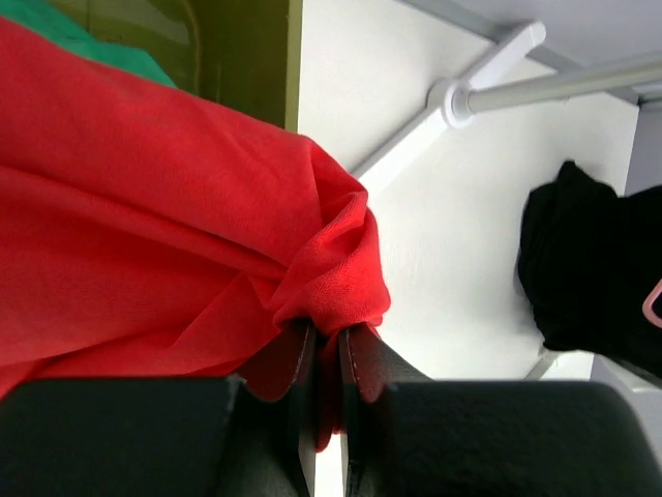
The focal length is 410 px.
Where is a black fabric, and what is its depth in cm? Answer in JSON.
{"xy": [590, 264], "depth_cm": 59.6}
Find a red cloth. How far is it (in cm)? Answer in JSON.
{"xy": [173, 227], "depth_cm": 15.3}
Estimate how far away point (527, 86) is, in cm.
39.3
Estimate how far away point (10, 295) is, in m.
0.148
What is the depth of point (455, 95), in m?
0.458
